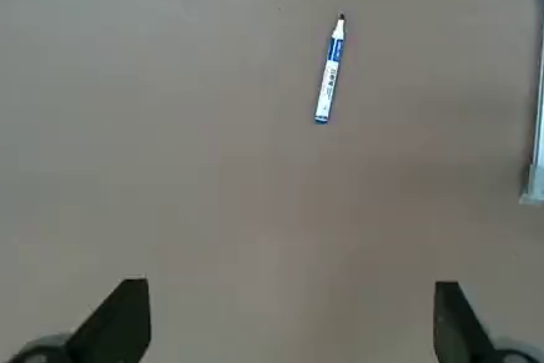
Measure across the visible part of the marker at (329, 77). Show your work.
True size ≈ 13.6 cm
Endpoints: (320, 123), (343, 16)
Size in the image = √((343 − 320)² + (123 − 16)²) = 109 px
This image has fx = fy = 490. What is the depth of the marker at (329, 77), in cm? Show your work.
Distance = focal length × true size / size in the image = 490 × 13.6 / 109 = 61.1 cm
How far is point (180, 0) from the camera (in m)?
0.599
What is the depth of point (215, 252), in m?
0.656
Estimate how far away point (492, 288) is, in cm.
65.9
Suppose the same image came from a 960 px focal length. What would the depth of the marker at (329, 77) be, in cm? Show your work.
Distance = focal length × true size / size in the image = 960 × 13.6 / 109 = 119.8 cm
